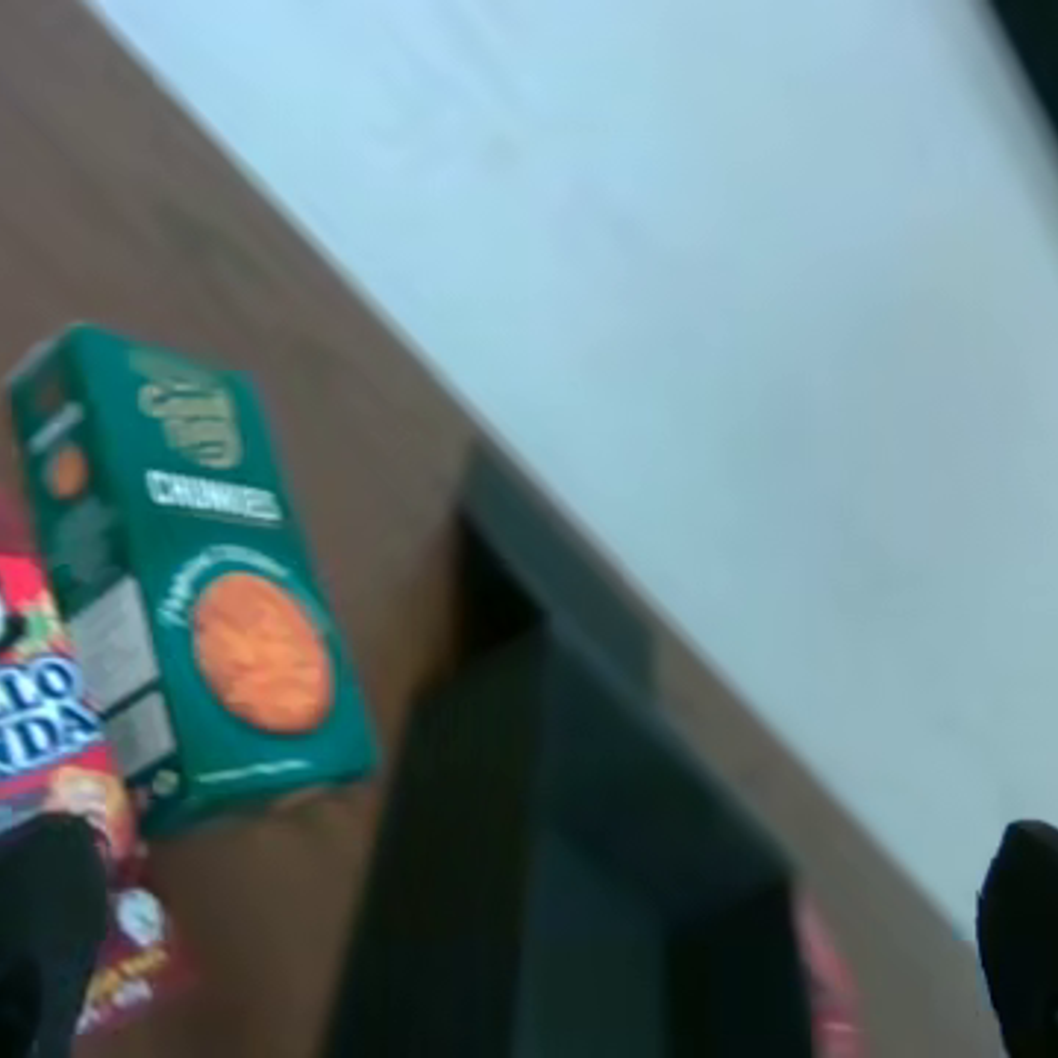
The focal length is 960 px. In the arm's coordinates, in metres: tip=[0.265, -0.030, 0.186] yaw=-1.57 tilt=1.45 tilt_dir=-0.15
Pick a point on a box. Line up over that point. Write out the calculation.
Box: at (166, 527)
Going straight down, the gripper lands: left of the picture
Error right in the picture ≈ 0.003 m
Error up in the picture ≈ 0.180 m
Picture right, in the arm's axes = (cos(yaw), sin(yaw)) = (cos(-1.57), sin(-1.57)) = (0.001, -1.000)
Picture up, in the arm's axes = (-sin(yaw), cos(yaw)) = (1.000, 0.001)
Move = error right · picture right + error up · picture up = 0.003 · (0.001, -1.000) + 0.180 · (1.000, 0.001) = (0.180, -0.003) m
Target = tip + move = (0.265, -0.030) + (0.180, -0.003) = (0.445, -0.033) m
Distance to move = √(0.180² + (-0.003)²) = 0.180 m
Lined up already (within 0.02 m)? 0.180 ≥ 0.02, so no
